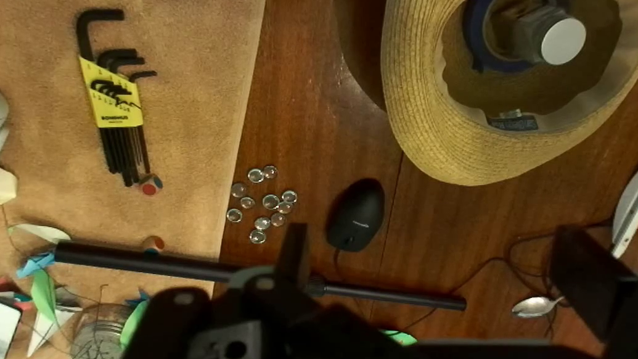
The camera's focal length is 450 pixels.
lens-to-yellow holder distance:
20.2 inches.
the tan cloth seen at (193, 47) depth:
19.4 inches.
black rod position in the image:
(155, 264)
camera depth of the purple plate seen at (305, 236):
Not in frame.
